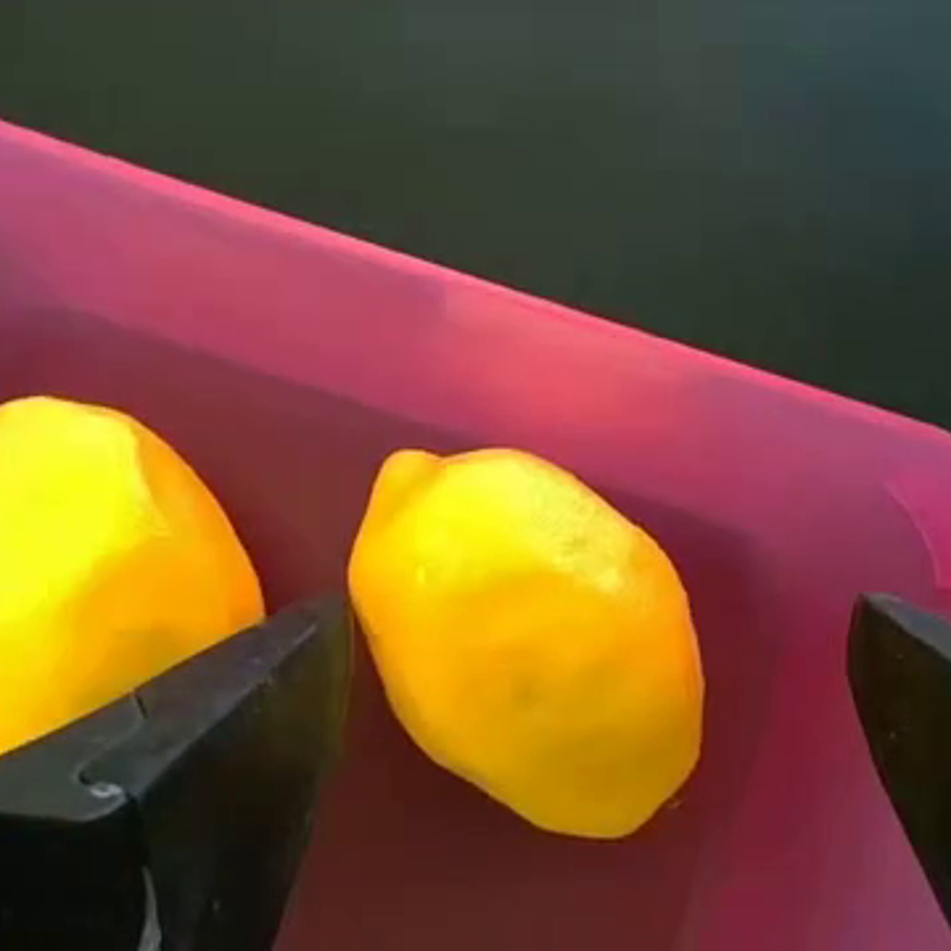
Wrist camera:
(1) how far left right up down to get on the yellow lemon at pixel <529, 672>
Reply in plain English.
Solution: The move is 0.005 m to the left and 0.012 m down.
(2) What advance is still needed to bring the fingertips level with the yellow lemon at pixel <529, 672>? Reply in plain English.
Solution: 0.010 m more.
